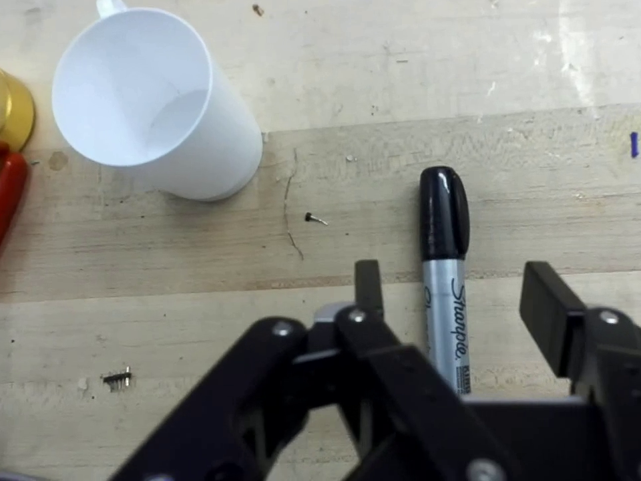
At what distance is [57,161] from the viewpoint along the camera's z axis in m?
0.32

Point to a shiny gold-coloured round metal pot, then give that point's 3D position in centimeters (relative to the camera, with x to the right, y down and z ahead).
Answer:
(5, 101), at (-18.2, -8.1, 30.3)

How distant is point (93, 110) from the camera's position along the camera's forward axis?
0.787 feet

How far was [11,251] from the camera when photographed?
0.31 metres

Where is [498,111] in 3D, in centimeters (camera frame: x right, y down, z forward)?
(10.1, -7.3, 27.0)

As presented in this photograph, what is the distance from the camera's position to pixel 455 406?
8.4 centimetres

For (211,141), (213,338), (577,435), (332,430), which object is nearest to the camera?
(577,435)

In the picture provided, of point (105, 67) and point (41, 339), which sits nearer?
point (105, 67)

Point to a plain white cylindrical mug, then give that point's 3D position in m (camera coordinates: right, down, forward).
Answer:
[215, 140], at (-0.047, -0.046, 0.229)

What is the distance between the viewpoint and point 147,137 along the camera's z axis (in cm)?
29.2

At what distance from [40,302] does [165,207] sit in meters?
0.09

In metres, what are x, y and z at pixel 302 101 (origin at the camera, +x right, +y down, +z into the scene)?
(-0.010, -0.083, 0.293)

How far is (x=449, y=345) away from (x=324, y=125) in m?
0.14

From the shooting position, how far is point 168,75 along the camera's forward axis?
0.27 meters

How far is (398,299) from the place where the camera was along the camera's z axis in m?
0.26

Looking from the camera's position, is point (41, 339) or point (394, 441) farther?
point (41, 339)

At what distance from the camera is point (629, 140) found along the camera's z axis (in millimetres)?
253

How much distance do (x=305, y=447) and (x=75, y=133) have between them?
0.623 feet

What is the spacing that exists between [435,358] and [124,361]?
0.17 m
